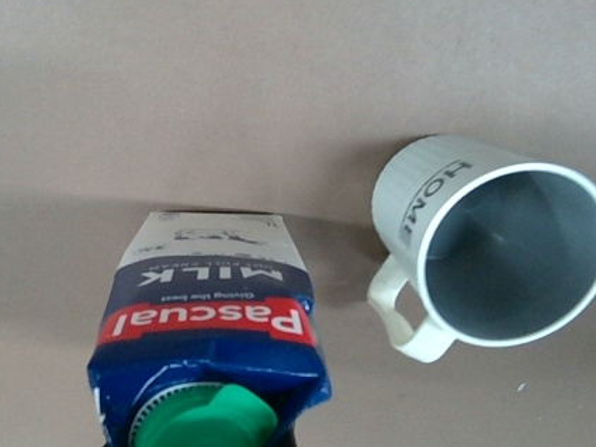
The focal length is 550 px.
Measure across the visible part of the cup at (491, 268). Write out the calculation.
Real size ≈ 8.7 cm
Endpoints: (488, 346), (497, 148)
Size in the image = √((497 − 488)² + (346 − 148)²) = 198 px
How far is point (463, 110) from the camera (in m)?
0.297
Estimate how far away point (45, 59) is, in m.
0.284
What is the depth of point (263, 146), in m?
0.302
